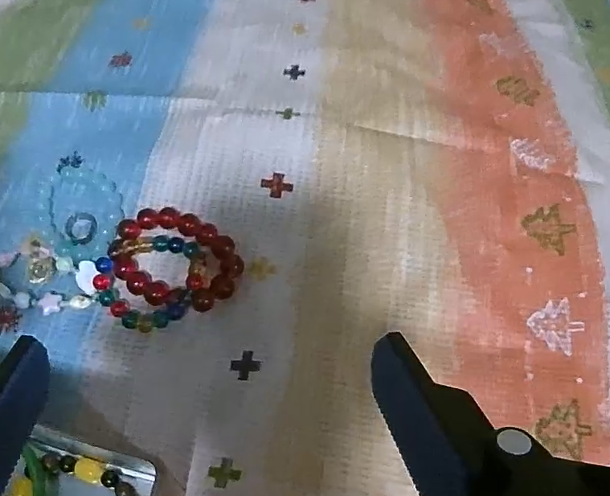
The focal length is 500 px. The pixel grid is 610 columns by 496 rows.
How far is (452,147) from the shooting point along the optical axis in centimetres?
33.7

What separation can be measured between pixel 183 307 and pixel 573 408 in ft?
0.769

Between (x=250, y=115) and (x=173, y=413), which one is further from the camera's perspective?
(x=250, y=115)

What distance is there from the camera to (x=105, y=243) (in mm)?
275

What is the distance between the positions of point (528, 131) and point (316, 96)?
17.2cm

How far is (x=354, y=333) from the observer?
26.3cm

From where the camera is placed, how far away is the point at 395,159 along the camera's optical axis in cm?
32.4

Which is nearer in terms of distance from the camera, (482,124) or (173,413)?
(173,413)

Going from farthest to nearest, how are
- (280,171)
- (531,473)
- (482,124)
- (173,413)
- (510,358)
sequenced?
1. (482,124)
2. (280,171)
3. (510,358)
4. (173,413)
5. (531,473)

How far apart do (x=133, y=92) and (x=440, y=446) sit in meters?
0.334

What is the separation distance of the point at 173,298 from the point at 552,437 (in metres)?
0.230

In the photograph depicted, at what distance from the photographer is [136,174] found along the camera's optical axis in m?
0.301

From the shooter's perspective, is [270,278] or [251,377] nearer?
[251,377]

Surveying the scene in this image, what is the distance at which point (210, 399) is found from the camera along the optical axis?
23.7cm

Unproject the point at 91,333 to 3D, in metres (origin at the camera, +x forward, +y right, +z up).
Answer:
(0.247, -0.114, -0.048)

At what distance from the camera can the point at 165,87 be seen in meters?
0.344

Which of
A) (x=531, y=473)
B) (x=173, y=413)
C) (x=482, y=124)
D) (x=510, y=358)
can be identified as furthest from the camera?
(x=482, y=124)

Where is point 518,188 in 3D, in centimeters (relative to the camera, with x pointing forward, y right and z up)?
(32.6, 15.3, 3.9)

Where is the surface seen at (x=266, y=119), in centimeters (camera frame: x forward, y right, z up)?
(33.2, -2.5, 8.8)

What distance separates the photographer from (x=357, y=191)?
308 millimetres

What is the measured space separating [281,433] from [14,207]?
8.58 inches

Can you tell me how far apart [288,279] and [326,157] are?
0.091 m

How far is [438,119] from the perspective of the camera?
34.9cm
